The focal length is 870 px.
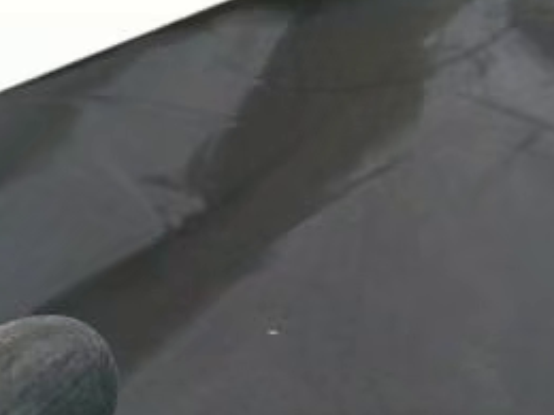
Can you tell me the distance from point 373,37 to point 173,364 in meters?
0.236

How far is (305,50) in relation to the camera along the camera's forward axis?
381mm

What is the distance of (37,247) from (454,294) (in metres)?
0.115

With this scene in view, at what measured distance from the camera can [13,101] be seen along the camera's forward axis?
316 millimetres

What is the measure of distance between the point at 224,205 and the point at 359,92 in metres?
0.104

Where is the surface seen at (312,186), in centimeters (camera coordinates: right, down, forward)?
(1.1, -0.7, 28.0)

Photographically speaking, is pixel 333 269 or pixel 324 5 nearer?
pixel 333 269

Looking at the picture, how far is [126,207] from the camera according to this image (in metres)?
0.260

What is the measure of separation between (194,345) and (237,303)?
0.020m

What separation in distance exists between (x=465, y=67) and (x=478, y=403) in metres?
0.211

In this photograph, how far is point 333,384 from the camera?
200mm

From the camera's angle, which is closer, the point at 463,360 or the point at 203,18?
the point at 463,360

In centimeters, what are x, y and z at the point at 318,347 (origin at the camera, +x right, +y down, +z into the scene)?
(1.0, 3.5, 21.1)

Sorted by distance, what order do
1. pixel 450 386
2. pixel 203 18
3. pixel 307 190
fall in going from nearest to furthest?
pixel 450 386, pixel 307 190, pixel 203 18

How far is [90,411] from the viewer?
0.297 feet

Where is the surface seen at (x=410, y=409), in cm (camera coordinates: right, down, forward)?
(3.0, 4.6, 19.4)

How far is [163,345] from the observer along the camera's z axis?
209 millimetres

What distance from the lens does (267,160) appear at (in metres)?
0.293

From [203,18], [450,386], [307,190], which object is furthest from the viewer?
[203,18]

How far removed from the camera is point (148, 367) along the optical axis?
0.663 ft

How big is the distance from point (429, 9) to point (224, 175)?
194 mm

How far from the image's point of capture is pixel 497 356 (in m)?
0.211

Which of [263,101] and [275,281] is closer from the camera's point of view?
[275,281]
